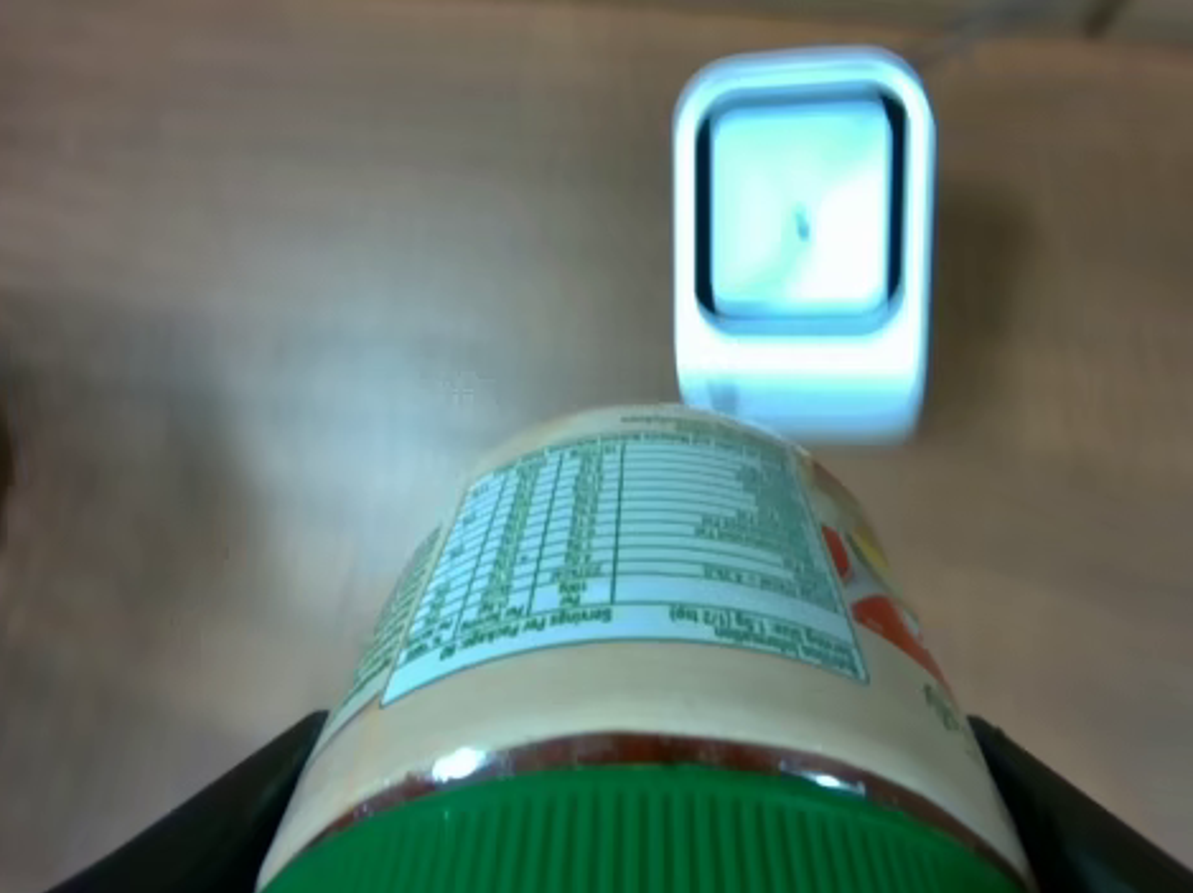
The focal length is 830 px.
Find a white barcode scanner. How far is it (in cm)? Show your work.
Position in the image: (802, 123)
Endpoints: (675, 245), (929, 245)
Apparent size = 929 - 675 = 254 px
Physical size ≈ 8.8 cm
Distance = focal length * physical size / apparent size = 830 * 8.8 / 254 = 28.8 cm
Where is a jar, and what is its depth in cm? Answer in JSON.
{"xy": [649, 726], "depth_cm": 5.9}
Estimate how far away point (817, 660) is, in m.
0.07
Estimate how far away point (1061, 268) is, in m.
0.34
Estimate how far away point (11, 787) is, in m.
0.40
